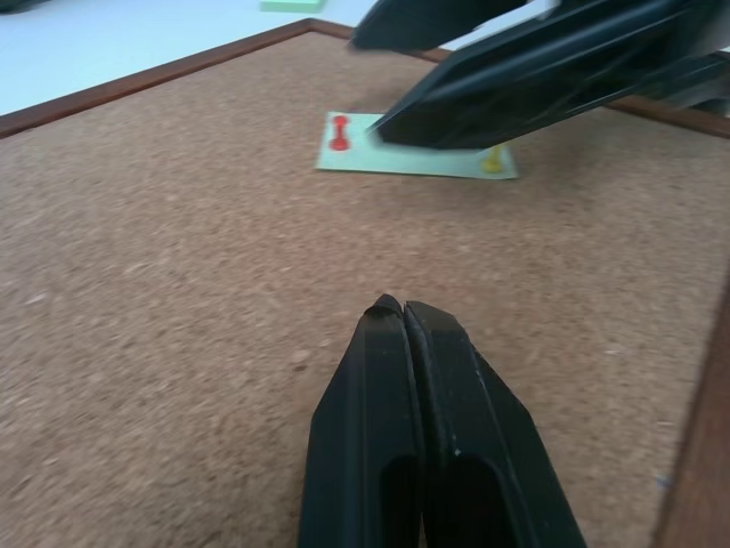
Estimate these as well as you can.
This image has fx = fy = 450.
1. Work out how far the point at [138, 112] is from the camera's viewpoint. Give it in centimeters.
20.7 cm
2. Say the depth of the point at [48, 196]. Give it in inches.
6.2 in
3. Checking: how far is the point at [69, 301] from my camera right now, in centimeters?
12.1 cm
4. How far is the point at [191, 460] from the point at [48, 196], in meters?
0.122 m
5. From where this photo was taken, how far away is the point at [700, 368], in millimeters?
109 mm
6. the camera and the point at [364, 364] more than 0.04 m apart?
yep
